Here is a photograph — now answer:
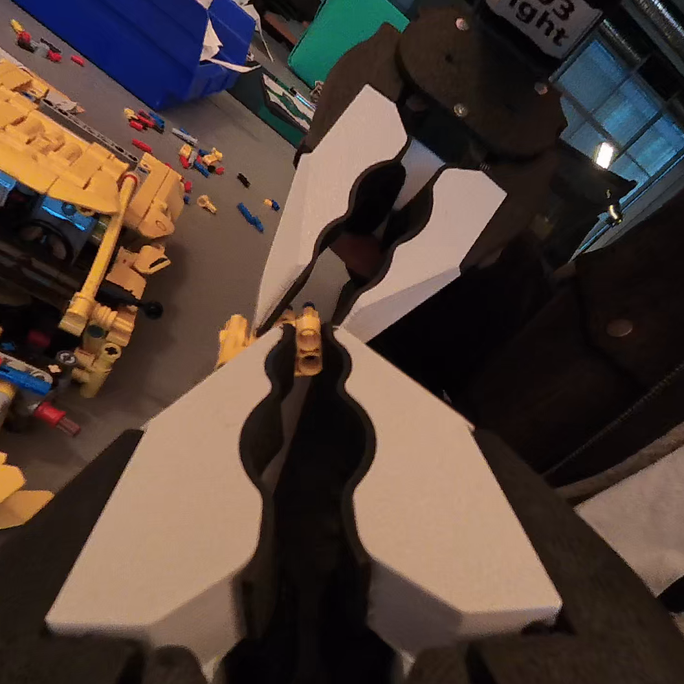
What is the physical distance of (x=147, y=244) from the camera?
26.6 centimetres

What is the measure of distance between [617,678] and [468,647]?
0.016m

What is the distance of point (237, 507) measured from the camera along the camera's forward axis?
0.253 ft

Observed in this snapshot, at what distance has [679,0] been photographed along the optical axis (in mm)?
4944

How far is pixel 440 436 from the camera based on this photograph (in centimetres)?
9.4

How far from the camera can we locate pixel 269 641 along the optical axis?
0.545ft

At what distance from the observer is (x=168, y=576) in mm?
66

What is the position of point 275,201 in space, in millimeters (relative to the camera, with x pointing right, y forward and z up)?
(-71, 560, 146)

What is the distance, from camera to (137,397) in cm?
23.2

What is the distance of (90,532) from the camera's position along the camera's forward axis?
0.235 ft

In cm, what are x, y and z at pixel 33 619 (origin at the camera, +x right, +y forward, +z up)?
(-3.8, 6.0, -3.4)

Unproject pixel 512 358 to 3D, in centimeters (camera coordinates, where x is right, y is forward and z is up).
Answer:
(12.0, 37.7, -1.3)

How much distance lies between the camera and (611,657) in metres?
0.060

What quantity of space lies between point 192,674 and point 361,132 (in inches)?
7.01
